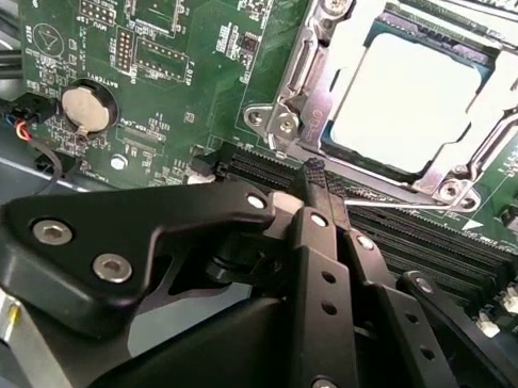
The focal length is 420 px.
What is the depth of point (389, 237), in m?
0.19
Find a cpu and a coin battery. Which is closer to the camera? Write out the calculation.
Cpu: pixel (404, 96), depth ≈ 14.4 cm
Coin battery: pixel (87, 109), depth ≈ 17.1 cm
Depths: 14.4 < 17.1
Closer to the camera: cpu
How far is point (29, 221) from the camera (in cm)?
7.3
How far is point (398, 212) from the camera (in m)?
0.18
